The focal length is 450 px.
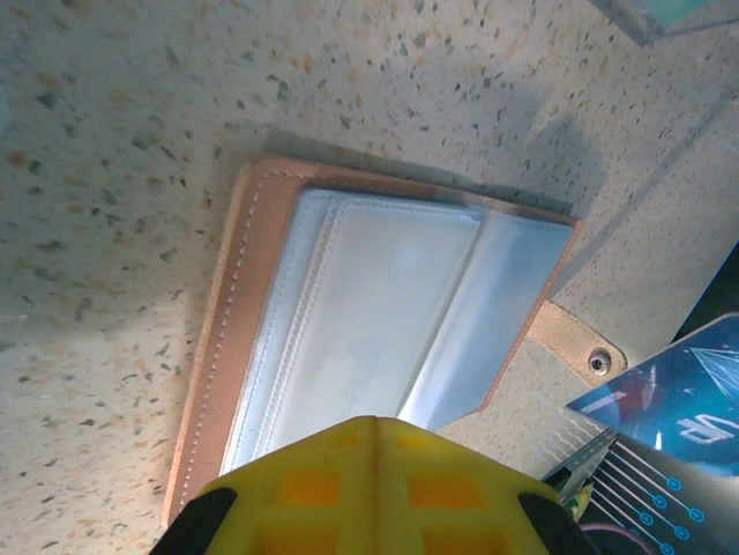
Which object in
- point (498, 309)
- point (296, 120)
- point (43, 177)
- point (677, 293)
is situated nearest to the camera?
point (43, 177)

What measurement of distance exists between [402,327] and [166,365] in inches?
2.55

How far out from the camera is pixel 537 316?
21.2 cm

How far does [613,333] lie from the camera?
0.353 m

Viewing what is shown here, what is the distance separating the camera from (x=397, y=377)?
0.148 meters

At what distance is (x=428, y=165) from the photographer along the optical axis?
12.5 centimetres

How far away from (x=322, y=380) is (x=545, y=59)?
115 millimetres

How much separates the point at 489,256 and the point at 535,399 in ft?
0.631

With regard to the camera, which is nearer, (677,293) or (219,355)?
(219,355)

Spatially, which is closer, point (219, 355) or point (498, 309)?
point (219, 355)

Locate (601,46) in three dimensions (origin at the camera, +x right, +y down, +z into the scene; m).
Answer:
(0.077, -0.077, 0.149)

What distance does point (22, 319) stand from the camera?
7.8 centimetres

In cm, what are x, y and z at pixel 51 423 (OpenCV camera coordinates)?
(-6.5, 3.0, 9.1)

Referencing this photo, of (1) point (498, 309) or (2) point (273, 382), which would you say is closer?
(2) point (273, 382)

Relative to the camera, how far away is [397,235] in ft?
0.366

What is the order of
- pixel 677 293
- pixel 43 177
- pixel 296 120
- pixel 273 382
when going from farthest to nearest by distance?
pixel 677 293 > pixel 273 382 > pixel 296 120 > pixel 43 177

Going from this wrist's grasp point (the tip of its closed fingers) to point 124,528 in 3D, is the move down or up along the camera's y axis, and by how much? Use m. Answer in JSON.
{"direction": "down", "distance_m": 0.033}

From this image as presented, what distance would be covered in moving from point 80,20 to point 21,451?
82mm

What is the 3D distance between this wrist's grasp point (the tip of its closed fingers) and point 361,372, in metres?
0.040

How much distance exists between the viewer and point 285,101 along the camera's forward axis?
0.293ft

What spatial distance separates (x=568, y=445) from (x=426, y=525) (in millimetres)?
478

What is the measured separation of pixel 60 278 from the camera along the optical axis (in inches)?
3.11

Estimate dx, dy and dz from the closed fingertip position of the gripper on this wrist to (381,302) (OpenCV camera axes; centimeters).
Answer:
(0.2, -2.7, 2.9)

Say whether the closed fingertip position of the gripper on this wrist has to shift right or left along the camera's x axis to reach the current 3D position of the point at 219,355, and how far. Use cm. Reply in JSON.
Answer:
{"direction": "left", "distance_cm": 3.5}

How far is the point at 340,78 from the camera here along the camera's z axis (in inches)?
3.72

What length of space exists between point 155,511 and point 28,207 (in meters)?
0.092

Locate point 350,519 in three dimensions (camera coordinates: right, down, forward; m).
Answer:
(-0.002, 0.031, 0.057)
